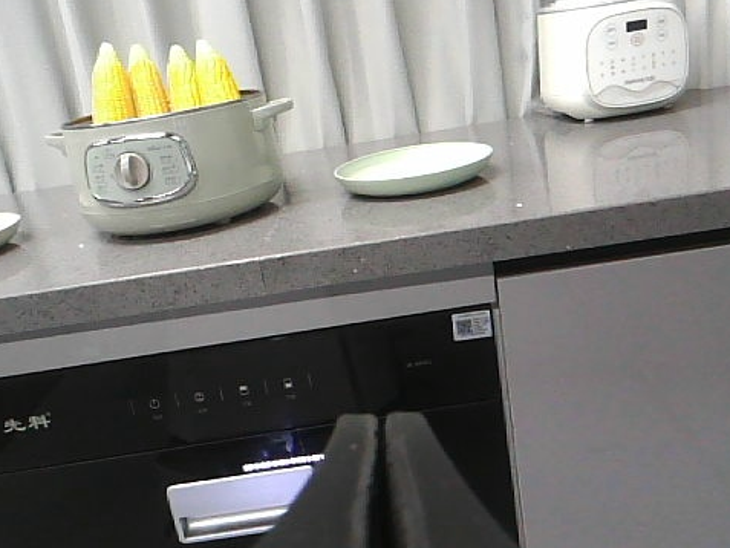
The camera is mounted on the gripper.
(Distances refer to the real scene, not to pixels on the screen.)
Point column 516, row 227 and point column 95, row 345 are 44.2 centimeters apart.
Measured point to point, point column 574, row 490 and point column 436, row 9 are 83.1 centimeters apart.
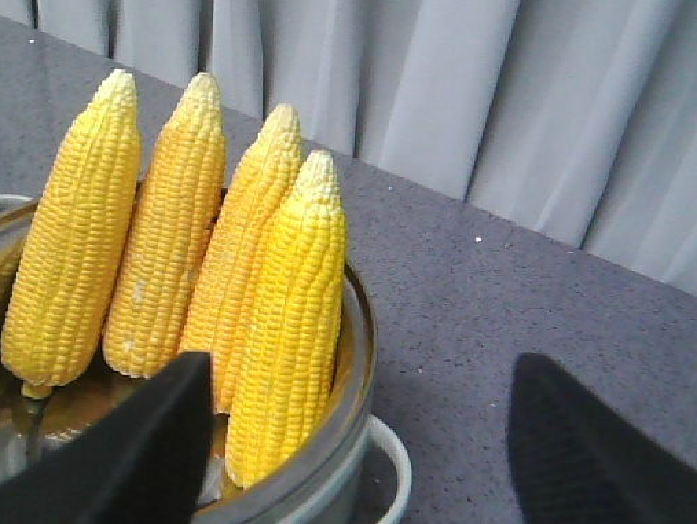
Point column 492, row 299 and point column 414, row 173 are 18.2 centimeters apart.
Measured point to point, point column 81, row 249 and point column 252, row 446 are 13.9 centimeters apart.
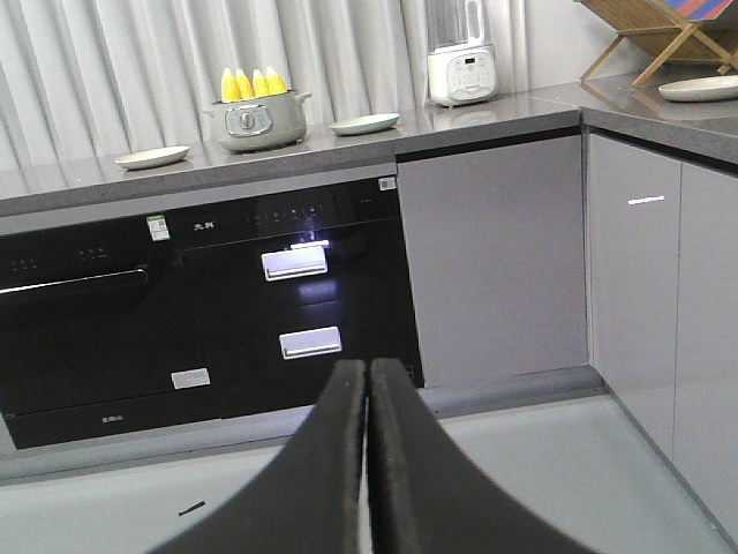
Point column 258, row 51 and point column 322, row 279 are 88.3 centimeters apart.
Measured point to point, point column 105, row 115 and point column 285, row 177 are 92.9 centimeters apart.
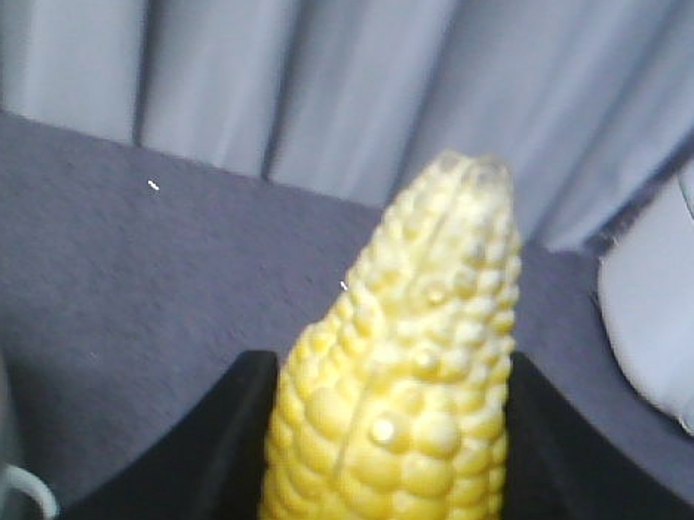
Point column 565, row 516 and point column 445, row 107 are 61.9 centimeters apart.
Measured point to point, point column 344, row 452 and point column 24, row 11 are 65.2 centimeters apart.
